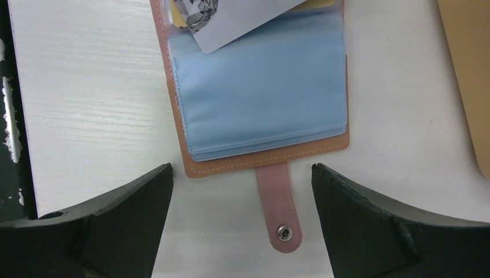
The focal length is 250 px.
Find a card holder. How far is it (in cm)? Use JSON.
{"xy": [258, 92], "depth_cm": 14.0}
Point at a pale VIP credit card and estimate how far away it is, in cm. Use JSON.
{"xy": [220, 19], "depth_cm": 12.6}
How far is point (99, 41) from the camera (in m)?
0.13
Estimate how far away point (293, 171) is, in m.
0.16
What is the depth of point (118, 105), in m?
0.14
